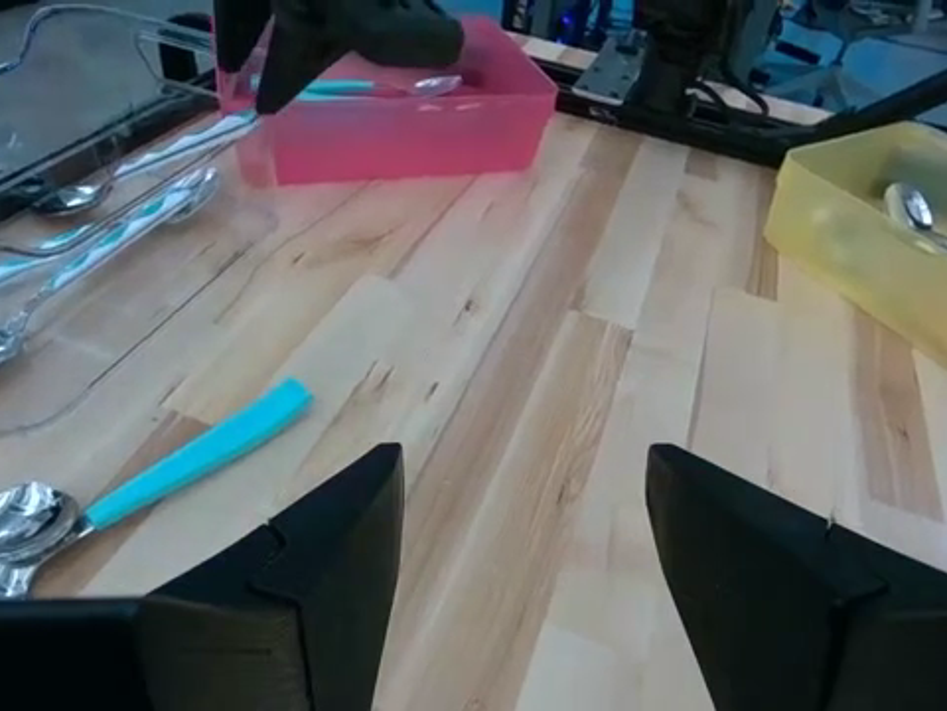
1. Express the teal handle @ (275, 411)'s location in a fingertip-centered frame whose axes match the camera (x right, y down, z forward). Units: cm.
(-10.5, 0.6, 20.4)
